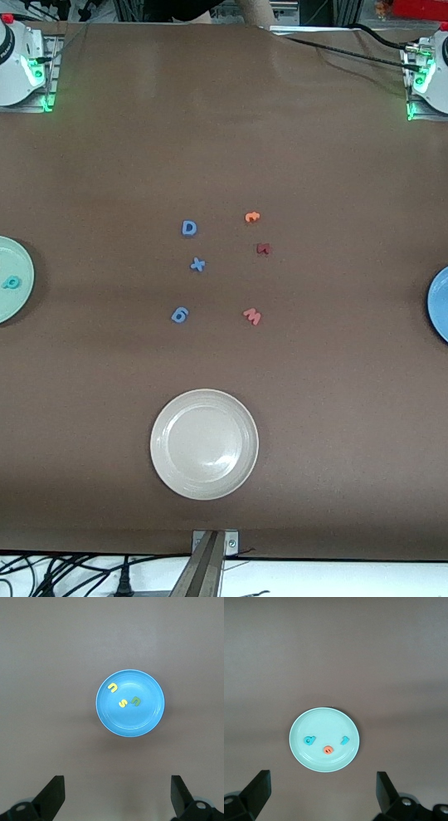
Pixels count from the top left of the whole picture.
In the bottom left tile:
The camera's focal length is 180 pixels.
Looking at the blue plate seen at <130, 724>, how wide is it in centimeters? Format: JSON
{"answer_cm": 20}
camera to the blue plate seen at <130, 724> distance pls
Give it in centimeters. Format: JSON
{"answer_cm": 55}
